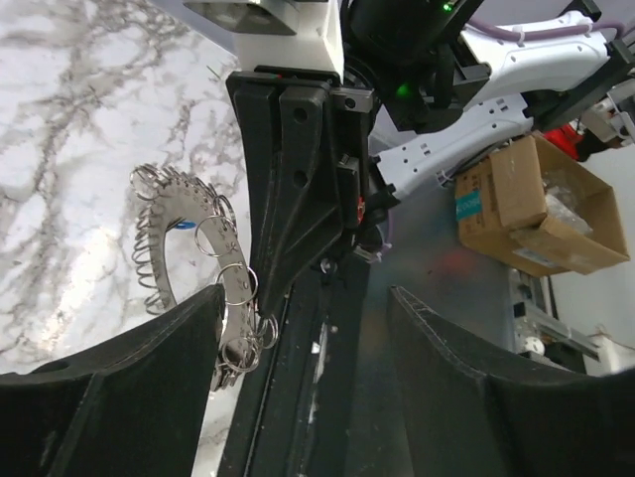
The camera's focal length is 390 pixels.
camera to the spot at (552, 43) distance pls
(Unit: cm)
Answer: 35.8cm
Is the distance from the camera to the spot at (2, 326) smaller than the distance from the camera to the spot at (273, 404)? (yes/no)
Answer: yes
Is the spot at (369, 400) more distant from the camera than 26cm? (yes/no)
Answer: yes
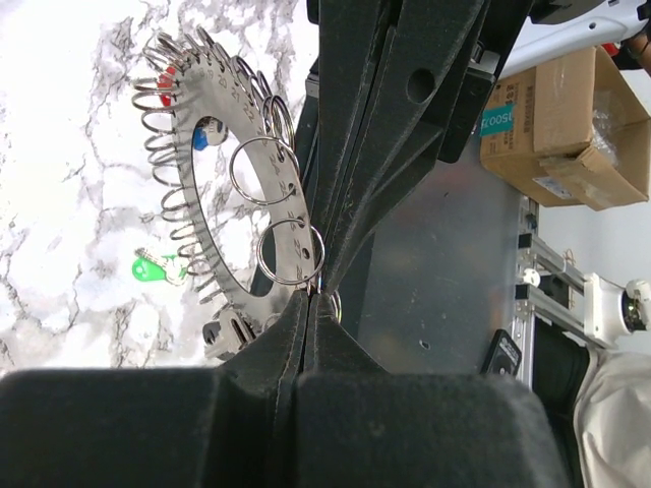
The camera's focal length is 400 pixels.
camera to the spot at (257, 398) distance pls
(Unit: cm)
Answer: 4.3cm
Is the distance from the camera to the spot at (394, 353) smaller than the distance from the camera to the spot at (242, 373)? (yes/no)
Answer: no
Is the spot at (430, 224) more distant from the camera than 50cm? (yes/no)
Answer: yes
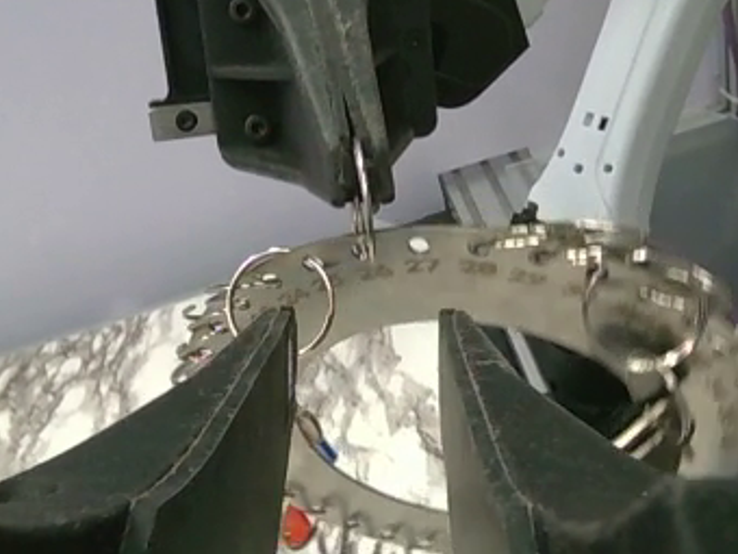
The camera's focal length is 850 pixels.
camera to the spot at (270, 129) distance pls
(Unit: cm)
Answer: 22.1cm
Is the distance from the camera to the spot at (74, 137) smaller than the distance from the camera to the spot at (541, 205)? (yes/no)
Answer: no
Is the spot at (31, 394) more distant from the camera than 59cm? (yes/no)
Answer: yes
